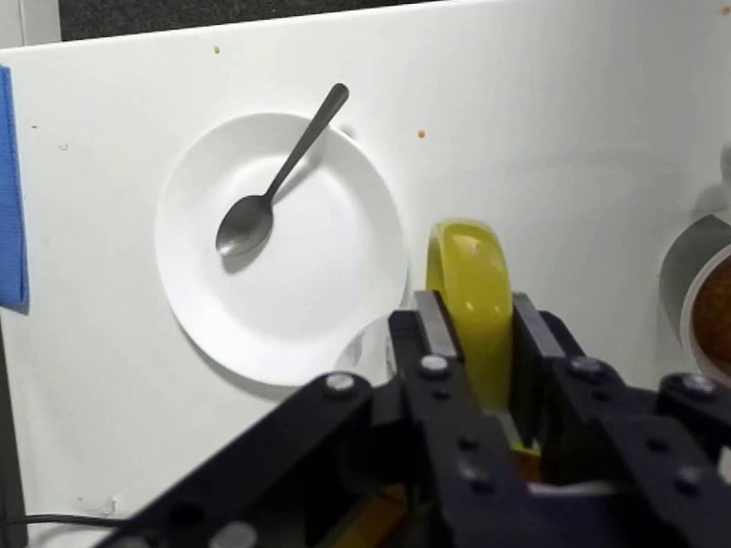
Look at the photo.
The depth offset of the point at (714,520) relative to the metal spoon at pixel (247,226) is -14.1 inches.
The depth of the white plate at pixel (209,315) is 18.6 inches.
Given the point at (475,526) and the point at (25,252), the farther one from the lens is the point at (25,252).
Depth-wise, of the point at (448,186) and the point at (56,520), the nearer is the point at (448,186).
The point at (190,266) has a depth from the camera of 18.5 inches.
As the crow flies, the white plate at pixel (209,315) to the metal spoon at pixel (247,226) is 3.1 inches.
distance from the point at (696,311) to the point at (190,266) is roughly 12.7 inches
